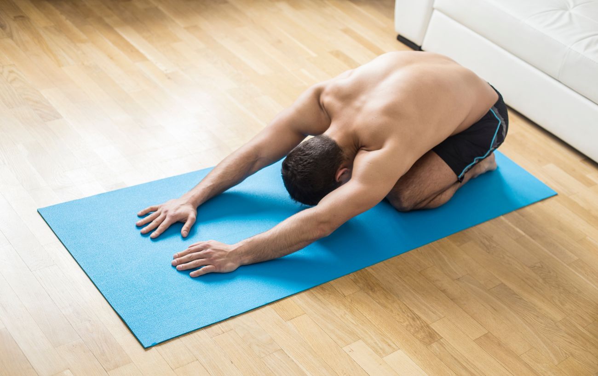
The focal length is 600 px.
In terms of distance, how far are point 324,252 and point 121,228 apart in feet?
2.38

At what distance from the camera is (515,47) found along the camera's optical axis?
308 centimetres

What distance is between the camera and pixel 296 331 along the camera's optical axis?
1.85 meters

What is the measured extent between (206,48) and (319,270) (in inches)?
67.5

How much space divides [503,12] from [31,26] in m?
2.45

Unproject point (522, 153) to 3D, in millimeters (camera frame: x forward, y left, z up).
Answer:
(2938, -1101, 167)

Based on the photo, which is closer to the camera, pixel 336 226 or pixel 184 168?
pixel 336 226

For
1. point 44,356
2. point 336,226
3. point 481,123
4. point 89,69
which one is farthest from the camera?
point 89,69

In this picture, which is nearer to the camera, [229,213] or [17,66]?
[229,213]

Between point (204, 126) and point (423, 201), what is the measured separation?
1.03 metres

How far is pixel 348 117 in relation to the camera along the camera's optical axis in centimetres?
216

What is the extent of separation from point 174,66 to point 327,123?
1159 millimetres

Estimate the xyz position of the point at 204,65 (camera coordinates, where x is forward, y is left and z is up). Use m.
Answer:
(3.15, 0.50, 0.65)

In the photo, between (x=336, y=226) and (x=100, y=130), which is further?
(x=100, y=130)

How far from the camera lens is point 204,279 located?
1.96 metres

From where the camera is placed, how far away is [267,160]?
231cm

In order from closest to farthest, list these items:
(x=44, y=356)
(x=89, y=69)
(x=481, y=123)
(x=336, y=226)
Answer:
(x=44, y=356)
(x=336, y=226)
(x=481, y=123)
(x=89, y=69)

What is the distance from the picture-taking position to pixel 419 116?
2.12 meters

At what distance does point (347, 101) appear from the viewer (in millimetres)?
2215

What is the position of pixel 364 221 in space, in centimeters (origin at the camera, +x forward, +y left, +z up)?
(235, -26, -13)

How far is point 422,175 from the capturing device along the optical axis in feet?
7.84

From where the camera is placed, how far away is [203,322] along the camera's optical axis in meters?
1.81

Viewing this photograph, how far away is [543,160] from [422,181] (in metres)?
0.90
